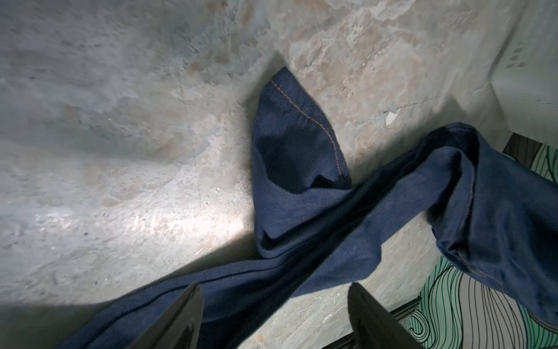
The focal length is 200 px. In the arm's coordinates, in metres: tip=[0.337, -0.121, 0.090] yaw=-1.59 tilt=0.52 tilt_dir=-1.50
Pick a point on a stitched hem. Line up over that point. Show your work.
Stitched hem: at (314, 118)
Going straight down, the gripper lands at: (225, 206)
Error right in the picture ≈ 0.082 m
Error up in the picture ≈ 0.060 m
Picture right, in the arm's axes = (cos(yaw), sin(yaw)) = (cos(-1.59), sin(-1.59)) = (-0.019, -1.000)
Picture up, in the arm's axes = (-sin(yaw), cos(yaw)) = (1.000, -0.019)
Move = error right × picture right + error up × picture up = 0.082 × (-0.019, -1.000) + 0.060 × (1.000, -0.019) = (0.058, -0.083) m
Goal = tip + move = (0.337, -0.121) + (0.058, -0.083) = (0.395, -0.204) m
Length of the move = √(0.058² + (-0.083)²) = 0.101 m
Lined up already (within 0.02 m)? 0.101 ≥ 0.02, so no
